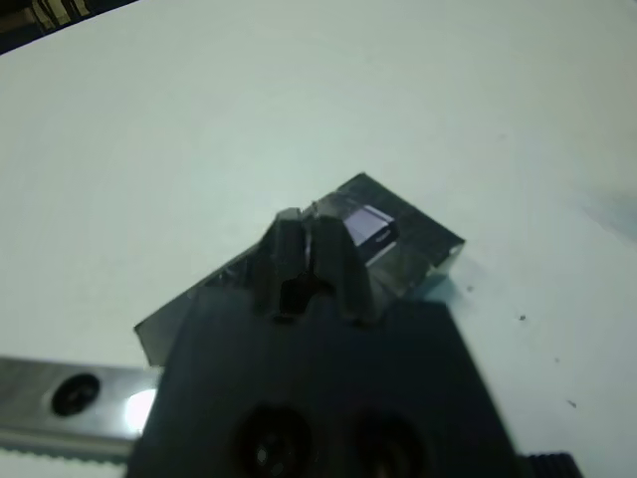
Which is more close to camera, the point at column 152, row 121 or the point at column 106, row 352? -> The point at column 106, row 352 is in front.
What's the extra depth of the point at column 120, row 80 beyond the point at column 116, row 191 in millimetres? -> I'd say 67 millimetres.
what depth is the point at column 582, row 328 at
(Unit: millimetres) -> 107 millimetres or so.
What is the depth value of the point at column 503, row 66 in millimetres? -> Roughly 205 millimetres.
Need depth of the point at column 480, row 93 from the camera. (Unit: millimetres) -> 188 millimetres from the camera.
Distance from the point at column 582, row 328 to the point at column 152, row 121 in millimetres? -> Around 254 millimetres.
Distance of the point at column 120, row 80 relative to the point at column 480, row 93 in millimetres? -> About 267 millimetres.
